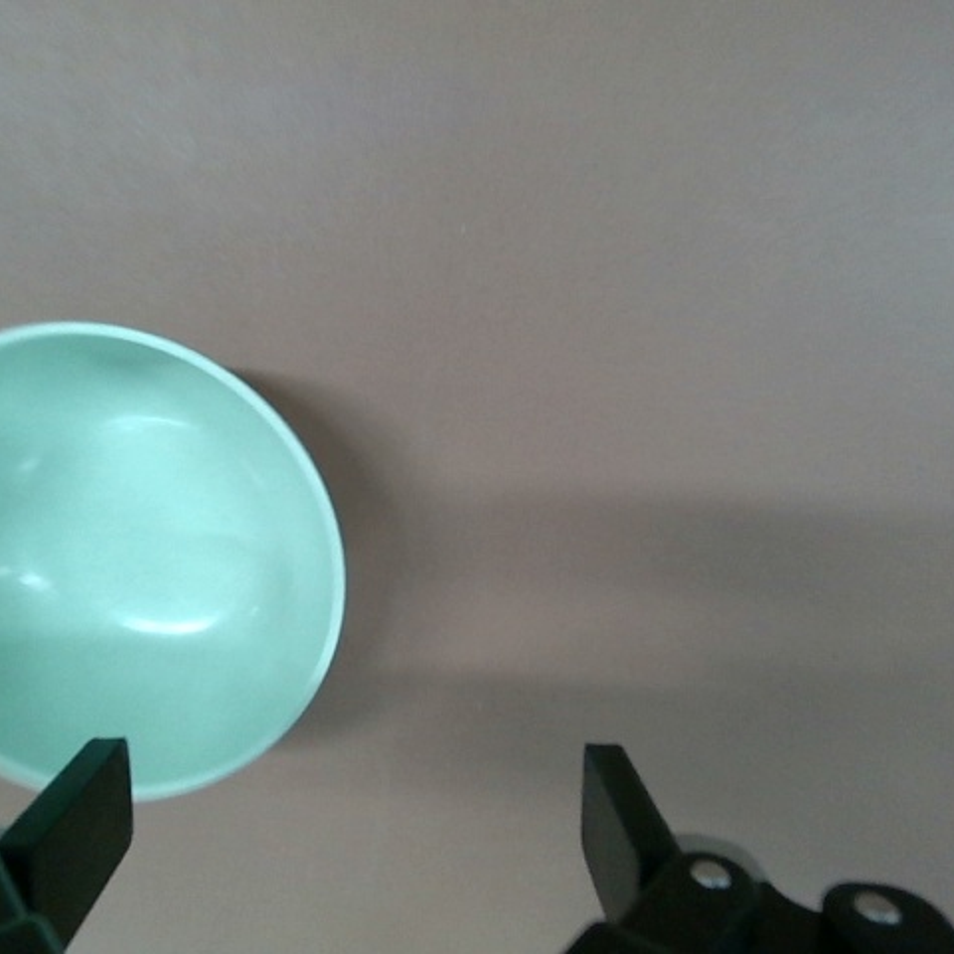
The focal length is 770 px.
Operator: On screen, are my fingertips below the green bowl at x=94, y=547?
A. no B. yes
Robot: B
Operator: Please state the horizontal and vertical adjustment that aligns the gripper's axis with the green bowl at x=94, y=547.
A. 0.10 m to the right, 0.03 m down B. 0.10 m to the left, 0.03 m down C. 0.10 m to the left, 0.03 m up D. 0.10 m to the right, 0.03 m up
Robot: C
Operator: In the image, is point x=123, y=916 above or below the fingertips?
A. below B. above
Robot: A
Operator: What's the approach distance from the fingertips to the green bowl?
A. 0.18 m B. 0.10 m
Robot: B
